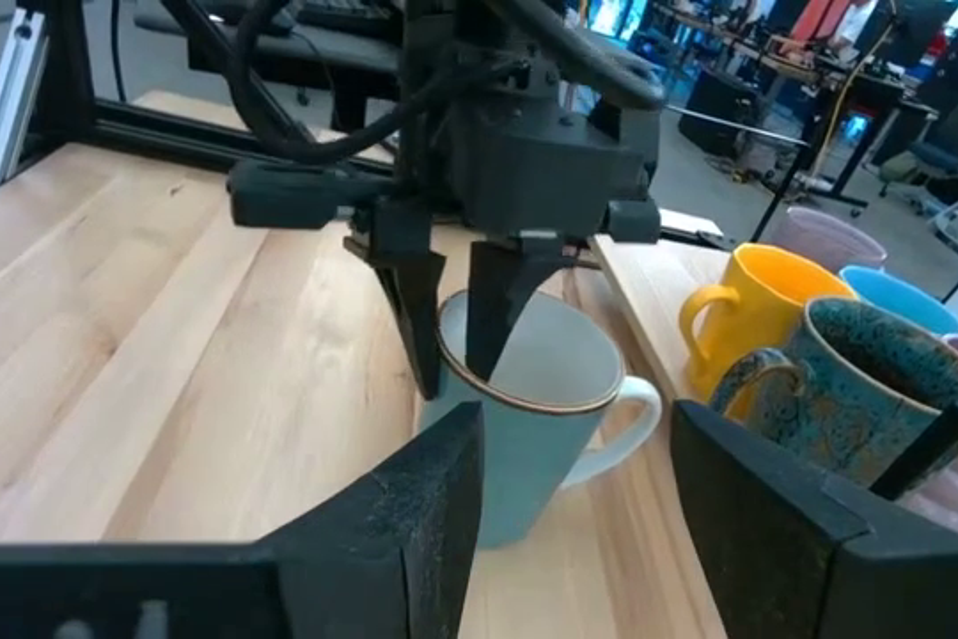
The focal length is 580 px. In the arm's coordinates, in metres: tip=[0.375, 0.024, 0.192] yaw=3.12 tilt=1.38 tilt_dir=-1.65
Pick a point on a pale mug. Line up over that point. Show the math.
Pale mug: pixel (538, 457)
Going straight down, the gripper lands: below the image
Error right in the image ≈ 0.027 m
Error up in the image ≈ 0.108 m
Image right, in the arm's axes = (cos(yaw), sin(yaw)) = (cos(3.12), sin(3.12)) = (-1.000, 0.022)
Image up, in the arm's axes = (-sin(yaw), cos(yaw)) = (-0.022, -1.000)
Move = error right · image right + error up · image up = 0.027 · (-1.000, 0.022) + 0.108 · (-0.022, -1.000) = (-0.029, -0.107) m
Target = tip + move = (0.375, 0.024) + (-0.029, -0.107) = (0.346, -0.083) m
Distance to move = √((-0.029)² + (-0.107)²) = 0.111 m
Lined up before moving (within 0.02 m)? 0.111 ≥ 0.02, so no
